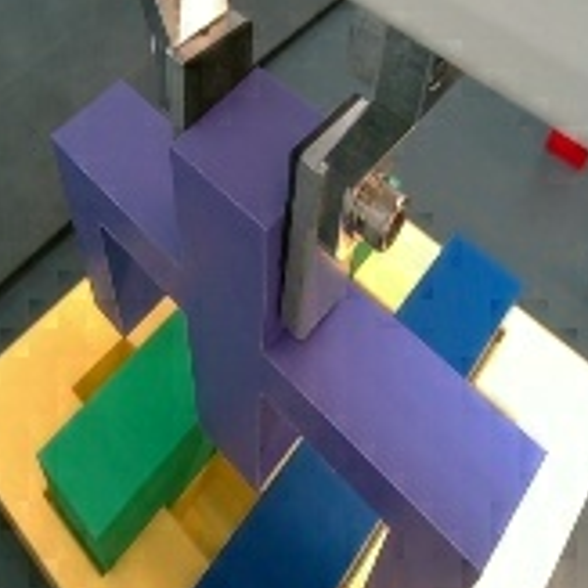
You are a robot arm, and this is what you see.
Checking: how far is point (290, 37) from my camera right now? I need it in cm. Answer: roughly 50.9cm
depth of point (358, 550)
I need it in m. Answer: roughly 0.204m
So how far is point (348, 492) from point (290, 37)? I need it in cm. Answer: roughly 37.0cm
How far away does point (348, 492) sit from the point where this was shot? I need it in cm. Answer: roughly 21.4cm
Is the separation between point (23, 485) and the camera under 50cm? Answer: yes
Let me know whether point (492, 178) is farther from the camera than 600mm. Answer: no
